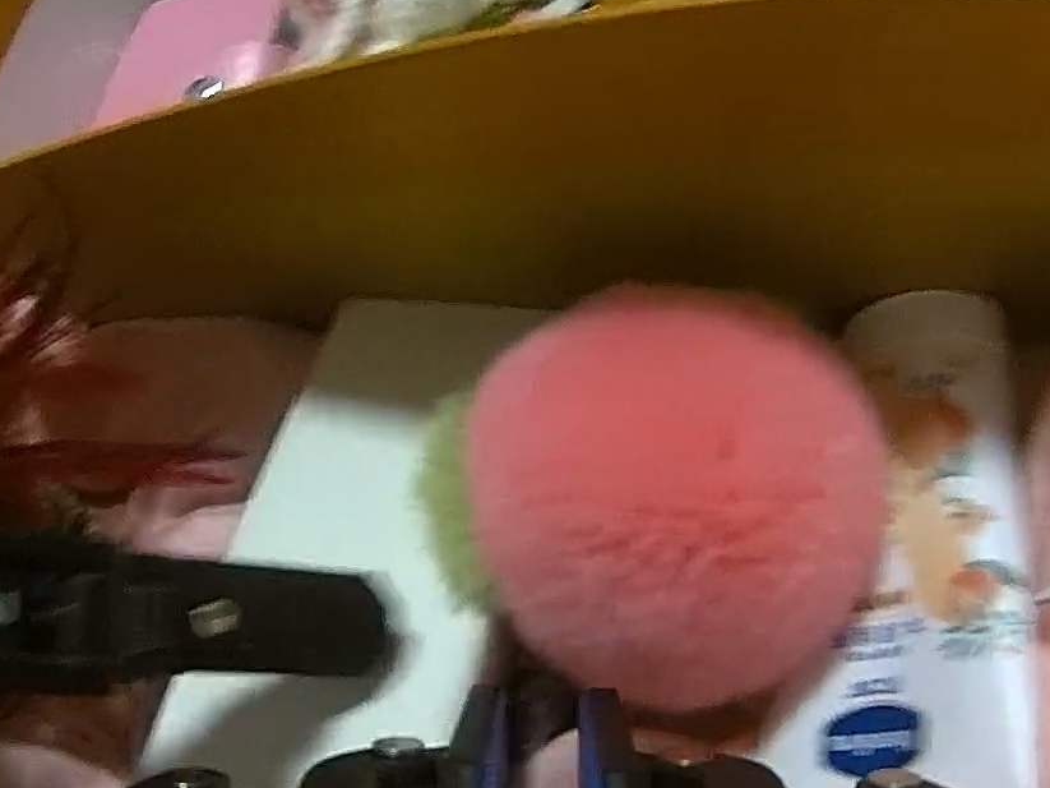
> How wide should I open the fingers to get around the pompom?
8.1 centimetres
> Give me the depth of the box.
17.2 centimetres
> distance the box near x=563, y=162 and the pompom near x=678, y=494
6.7 centimetres
